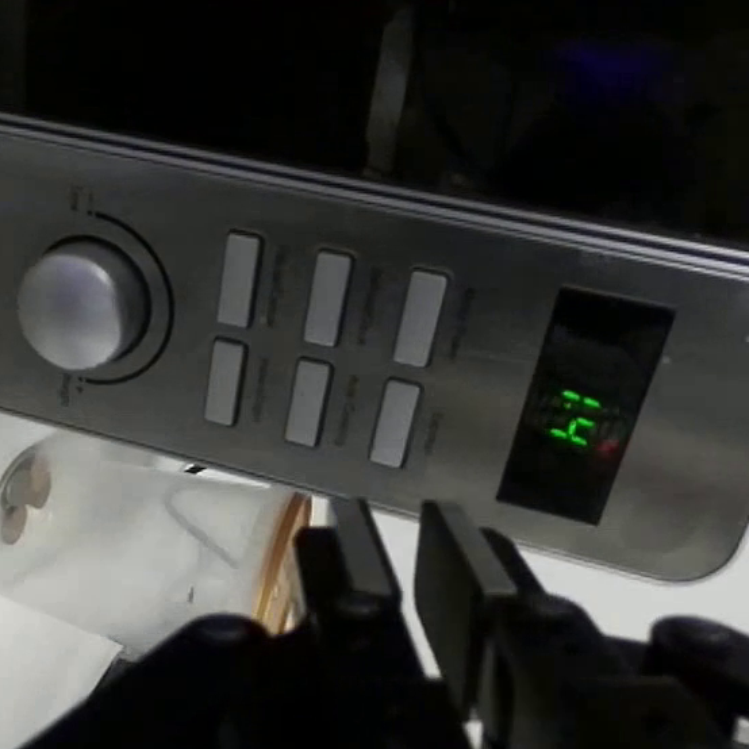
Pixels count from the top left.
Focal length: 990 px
If you average the pixel positions of the round knob and the display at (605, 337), is the result to the right or left of the round knob? -> Right
After rotating the frame by 180°, which direction from the round knob, left or right, would you look to find the display? -> Left
